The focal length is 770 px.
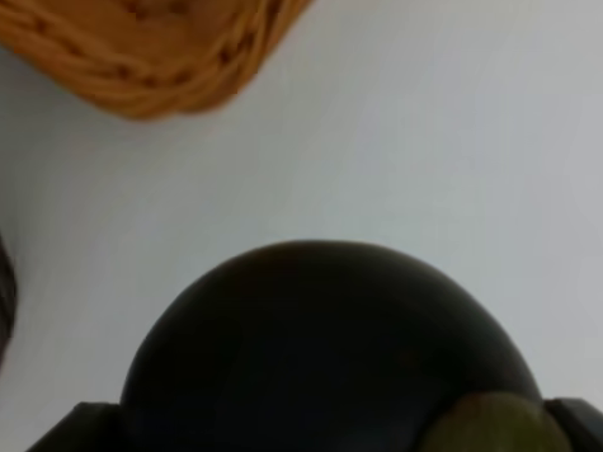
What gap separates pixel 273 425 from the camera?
0.295ft

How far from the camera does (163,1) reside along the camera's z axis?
22.2 centimetres

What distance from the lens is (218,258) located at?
0.803 ft

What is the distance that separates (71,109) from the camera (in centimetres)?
24.1

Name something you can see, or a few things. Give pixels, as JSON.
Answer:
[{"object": "dark mangosteen", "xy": [324, 352]}]

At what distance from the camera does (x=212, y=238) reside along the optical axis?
9.62 inches

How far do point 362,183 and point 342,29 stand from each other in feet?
0.158

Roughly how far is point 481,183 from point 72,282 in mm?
133

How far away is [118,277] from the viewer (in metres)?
0.244

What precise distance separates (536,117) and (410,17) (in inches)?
1.99

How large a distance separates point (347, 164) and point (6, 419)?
0.134 m

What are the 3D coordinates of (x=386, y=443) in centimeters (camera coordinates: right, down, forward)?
(1.0, 2.5, 8.9)

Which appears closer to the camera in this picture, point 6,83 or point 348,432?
point 348,432

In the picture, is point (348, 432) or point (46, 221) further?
point (46, 221)

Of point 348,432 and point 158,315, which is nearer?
point 348,432

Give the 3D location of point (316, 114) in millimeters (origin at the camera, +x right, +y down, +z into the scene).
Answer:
(5, -35, 243)

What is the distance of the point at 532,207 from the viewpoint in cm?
24.7

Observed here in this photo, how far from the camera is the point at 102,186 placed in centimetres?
24.2
